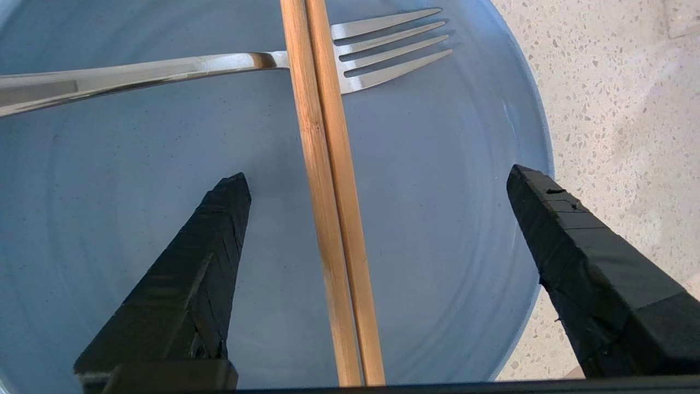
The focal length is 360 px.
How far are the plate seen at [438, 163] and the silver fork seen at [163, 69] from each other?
I'd say 4.2 inches.
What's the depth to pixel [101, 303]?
It's about 4.3 inches away.
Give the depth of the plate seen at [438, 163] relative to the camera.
6.0 inches from the camera.
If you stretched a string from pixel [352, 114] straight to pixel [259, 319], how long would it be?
It's about 3.4 inches.
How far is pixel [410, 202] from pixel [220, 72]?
Best guess: 3.4 inches.
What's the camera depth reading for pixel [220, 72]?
Maybe 4.6 inches.
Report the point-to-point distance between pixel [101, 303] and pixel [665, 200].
Around 11.8 inches.
